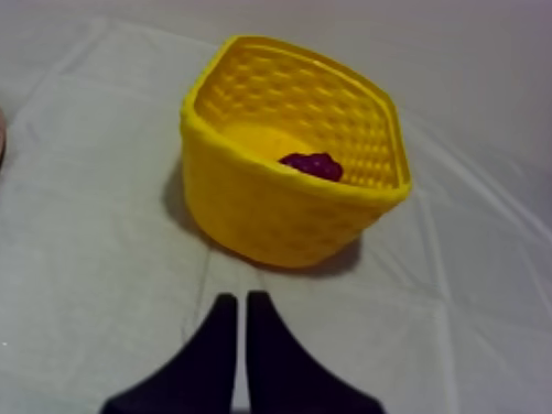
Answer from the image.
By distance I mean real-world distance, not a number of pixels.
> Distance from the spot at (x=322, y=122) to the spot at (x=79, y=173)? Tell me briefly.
They're about 26.0 centimetres apart.
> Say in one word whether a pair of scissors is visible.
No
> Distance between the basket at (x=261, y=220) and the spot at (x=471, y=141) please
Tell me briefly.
50.8 centimetres or so.
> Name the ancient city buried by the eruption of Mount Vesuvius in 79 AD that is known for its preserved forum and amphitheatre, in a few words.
Pompeii
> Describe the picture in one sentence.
A yellow basket with a bumpy purple object inside sits on a wrinkled white surface, with dark gripper fingers in front of it.
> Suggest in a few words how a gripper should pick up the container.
Pinch the rim and lift gently.
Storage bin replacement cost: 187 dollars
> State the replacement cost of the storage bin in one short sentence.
The storage bin costs 187 dollars to replace.
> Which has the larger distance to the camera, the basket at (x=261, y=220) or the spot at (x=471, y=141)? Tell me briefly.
The spot at (x=471, y=141) is the more distant one.
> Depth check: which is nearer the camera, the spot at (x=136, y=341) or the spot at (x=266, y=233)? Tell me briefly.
Should be the spot at (x=136, y=341).
